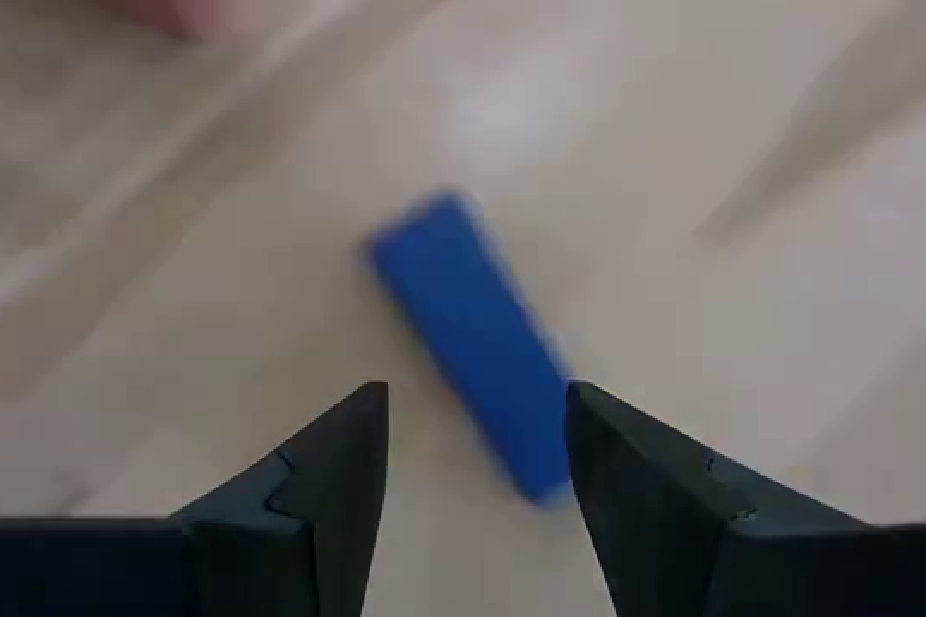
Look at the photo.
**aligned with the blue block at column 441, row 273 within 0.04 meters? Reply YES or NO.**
YES

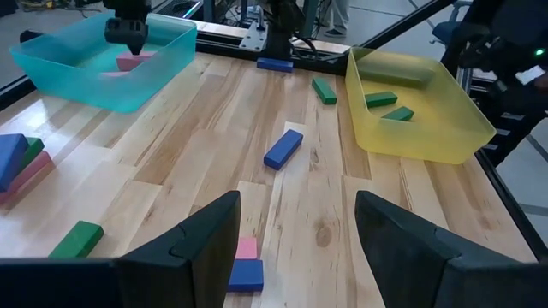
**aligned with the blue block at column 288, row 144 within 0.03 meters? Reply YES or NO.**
NO

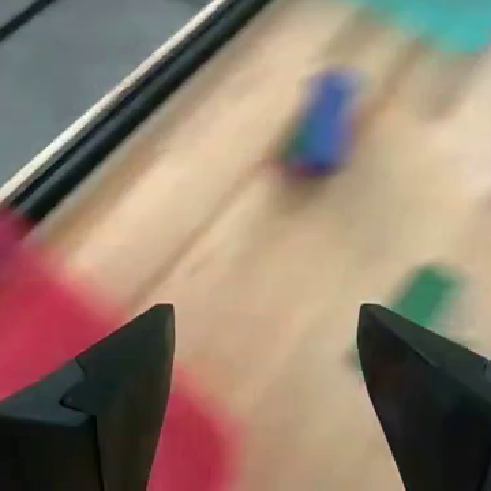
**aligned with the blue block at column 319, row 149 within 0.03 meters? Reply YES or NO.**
NO

